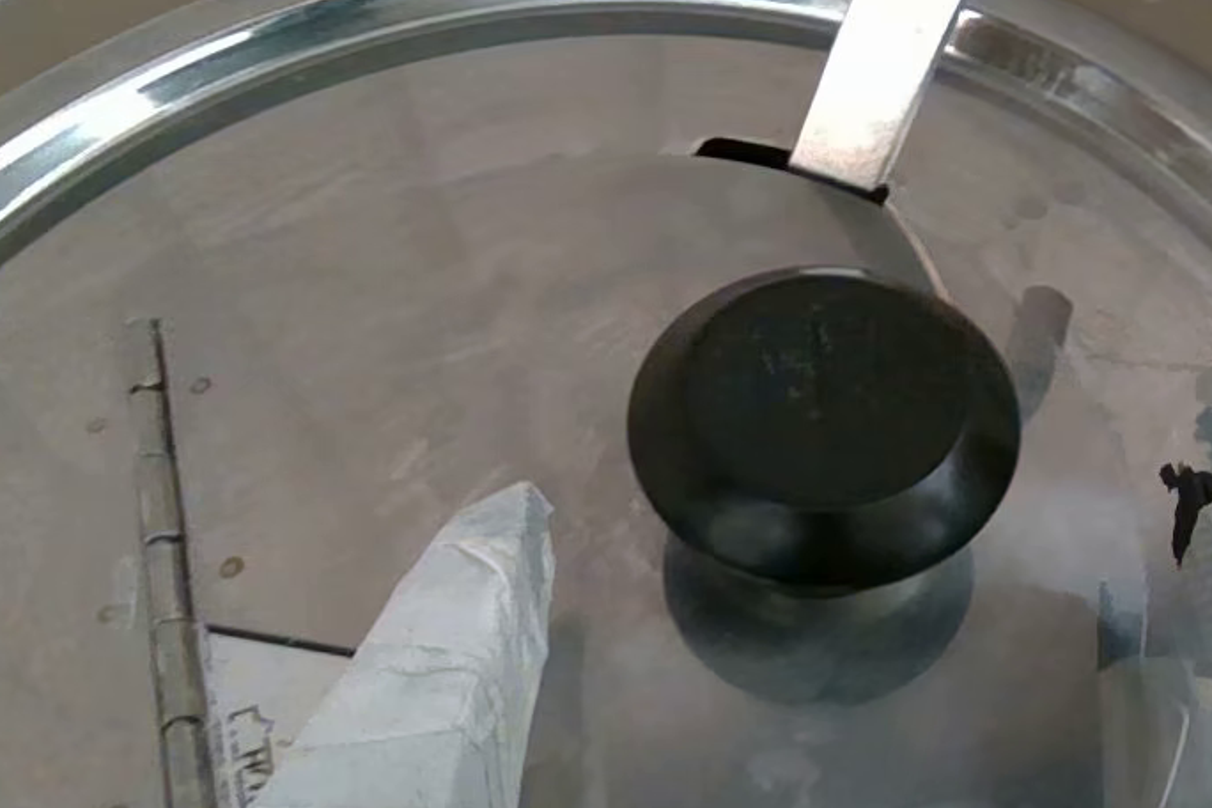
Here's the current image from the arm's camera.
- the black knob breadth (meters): 0.043
